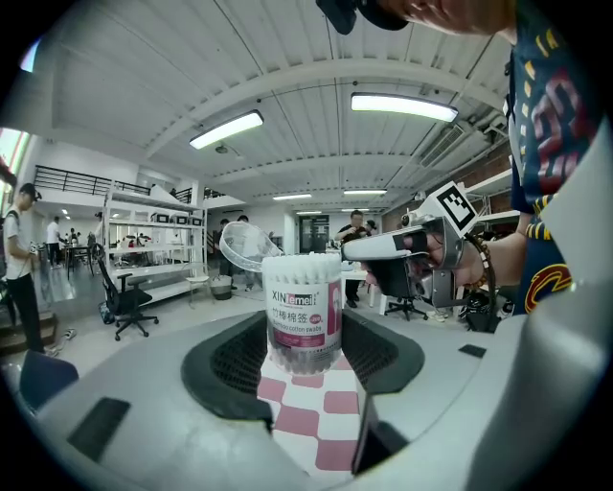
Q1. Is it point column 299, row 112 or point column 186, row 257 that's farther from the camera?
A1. point column 186, row 257

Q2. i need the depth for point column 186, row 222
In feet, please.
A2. 8.0

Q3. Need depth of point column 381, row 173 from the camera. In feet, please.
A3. 10.9

